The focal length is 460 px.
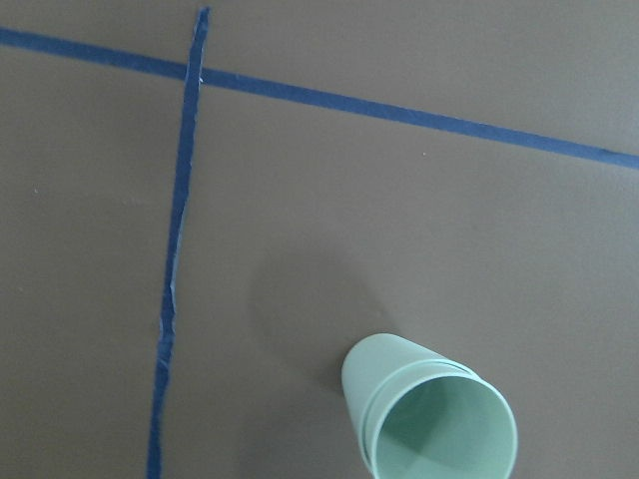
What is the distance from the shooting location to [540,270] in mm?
338

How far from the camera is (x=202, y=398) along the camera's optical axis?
301mm

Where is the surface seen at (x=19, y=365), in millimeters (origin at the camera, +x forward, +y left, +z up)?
(279, 181, -74)

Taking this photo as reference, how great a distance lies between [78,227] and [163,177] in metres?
0.058

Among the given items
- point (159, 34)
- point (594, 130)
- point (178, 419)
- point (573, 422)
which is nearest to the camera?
point (159, 34)

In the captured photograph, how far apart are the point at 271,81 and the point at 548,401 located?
1.006 feet

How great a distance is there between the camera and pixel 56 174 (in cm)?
27.2

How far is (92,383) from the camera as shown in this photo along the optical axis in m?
0.287

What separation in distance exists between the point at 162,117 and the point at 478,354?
0.267m

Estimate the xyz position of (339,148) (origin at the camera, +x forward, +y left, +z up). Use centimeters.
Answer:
(30.1, -1.3, 6.1)

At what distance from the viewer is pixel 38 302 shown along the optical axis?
0.909ft

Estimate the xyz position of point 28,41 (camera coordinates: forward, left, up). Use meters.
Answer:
(0.261, 0.165, 0.114)

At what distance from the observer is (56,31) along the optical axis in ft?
0.863

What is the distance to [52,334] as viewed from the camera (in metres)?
0.280

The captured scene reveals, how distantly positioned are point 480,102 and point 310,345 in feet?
0.661

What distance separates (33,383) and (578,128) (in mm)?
400

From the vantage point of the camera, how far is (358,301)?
314 millimetres

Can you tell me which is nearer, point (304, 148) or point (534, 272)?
point (304, 148)

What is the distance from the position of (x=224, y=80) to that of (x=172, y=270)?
0.121 meters

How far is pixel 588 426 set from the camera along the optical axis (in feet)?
1.184

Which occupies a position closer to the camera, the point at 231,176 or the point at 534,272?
the point at 231,176

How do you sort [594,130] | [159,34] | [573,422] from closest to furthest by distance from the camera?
[159,34] → [594,130] → [573,422]
